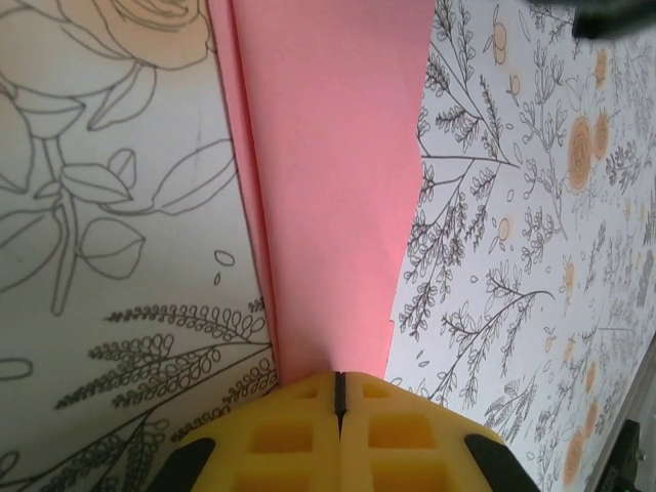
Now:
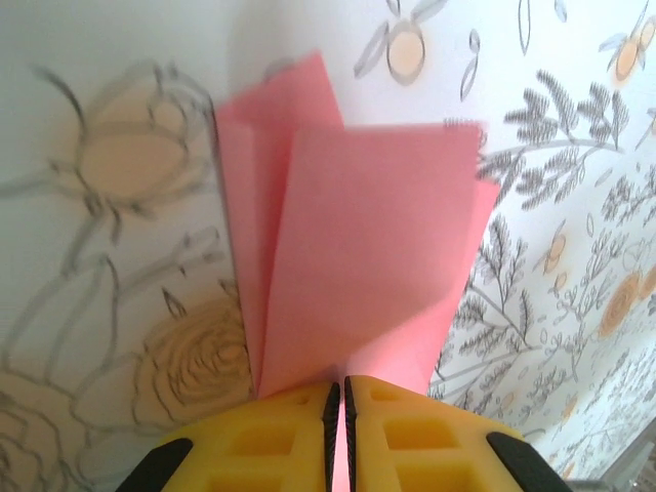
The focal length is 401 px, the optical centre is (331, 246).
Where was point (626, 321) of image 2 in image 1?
[592, 180]
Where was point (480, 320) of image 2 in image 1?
[447, 90]
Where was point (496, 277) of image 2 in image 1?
[449, 38]
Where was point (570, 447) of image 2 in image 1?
[584, 336]
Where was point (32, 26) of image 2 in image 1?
out of view
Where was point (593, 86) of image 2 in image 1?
out of view
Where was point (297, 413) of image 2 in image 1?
on the gripper
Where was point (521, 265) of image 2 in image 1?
[470, 39]
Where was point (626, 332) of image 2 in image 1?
[596, 196]
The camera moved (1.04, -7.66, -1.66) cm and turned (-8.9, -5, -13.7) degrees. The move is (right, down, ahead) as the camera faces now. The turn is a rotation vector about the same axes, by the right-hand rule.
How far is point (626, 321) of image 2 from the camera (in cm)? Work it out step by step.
Match in image 1: (592, 180)
Lens distortion: small
Corrected for the turn = (592, 180) rotated by (8.9, 5, 13.7) degrees = (670, 183)
Shift in y = 183 - 321 = -138 px
Pixels from centre = 183 - 246 = -63 px
Depth = (focal length · move down - pixels from centre · move ahead) / shift = (401 · (-7.66) - (-63) · (-1.66)) / (-138) = (-3071.66 - 104.58) / (-138) = -3176.24 / (-138) = 23.0 cm
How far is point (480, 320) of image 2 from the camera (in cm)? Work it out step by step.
Match in image 1: (447, 90)
Lens distortion: small
Corrected for the turn = (447, 90) rotated by (8.9, 5, 13.7) degrees = (542, 48)
Shift in y = 48 - 320 = -272 px
Pixels from centre = 48 - 246 = -198 px
Depth = (focal length · move down - pixels from centre · move ahead) / shift = (401 · (-7.66) - (-198) · (-1.66)) / (-272) = (-3071.66 - 328.68) / (-272) = -3400.34 / (-272) = 12.5 cm
